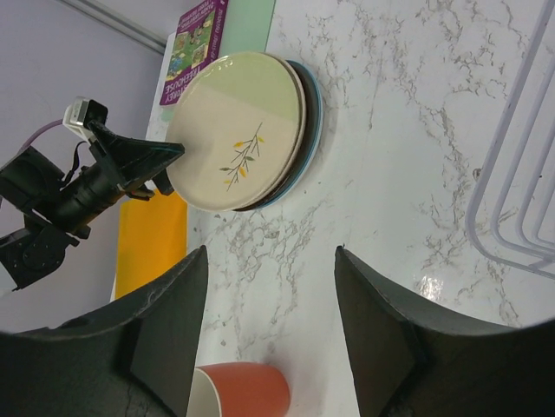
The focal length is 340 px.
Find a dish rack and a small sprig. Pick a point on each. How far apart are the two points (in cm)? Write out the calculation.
Dish rack: at (520, 200), depth: about 25.5 cm
Small sprig: at (245, 158), depth: about 42.6 cm
Gap across the image: about 23.1 cm
Depth gap = 42.6 - 25.5 = 17.1 cm
Distance = sqrt(gap across the image^2 + depth gap^2) = sqrt(23.1^2 + 17.1^2) = 28.7 cm
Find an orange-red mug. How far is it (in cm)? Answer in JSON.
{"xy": [238, 393], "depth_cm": 31.7}
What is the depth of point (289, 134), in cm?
38.8
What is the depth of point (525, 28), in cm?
27.3
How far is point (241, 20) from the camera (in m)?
0.58
